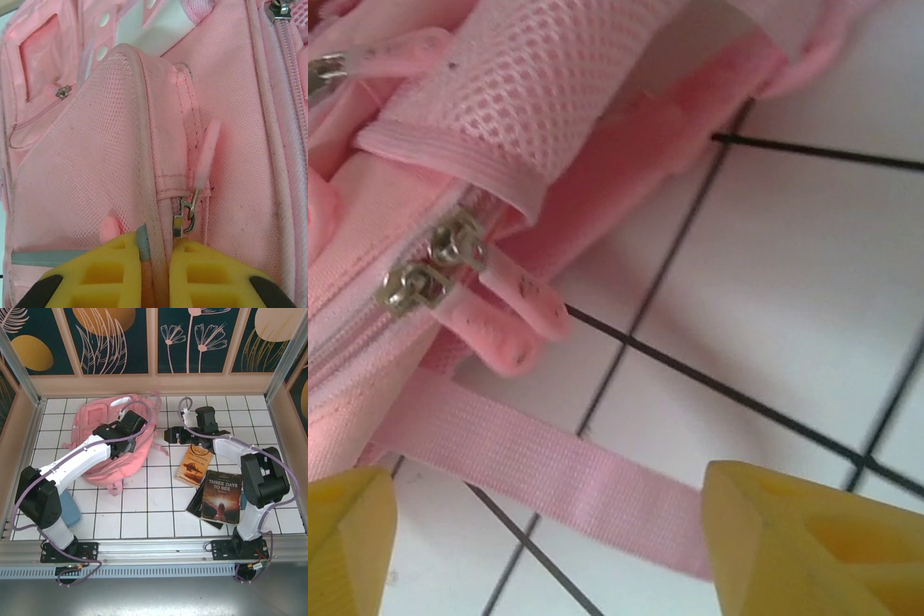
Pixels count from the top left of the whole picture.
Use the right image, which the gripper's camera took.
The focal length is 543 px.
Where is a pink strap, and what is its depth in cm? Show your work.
Pixel: (564, 485)
Edges: (541, 512), (571, 435)
Apparent span = √((571 - 541)² + (512 - 435)²) = 83 px
True span ≈ 2.4 cm
Depth = focal length × true span / apparent span = 543 × 2.4 / 83 = 15.7 cm
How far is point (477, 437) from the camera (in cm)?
16.5
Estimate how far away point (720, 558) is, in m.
0.085
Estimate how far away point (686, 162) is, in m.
0.245
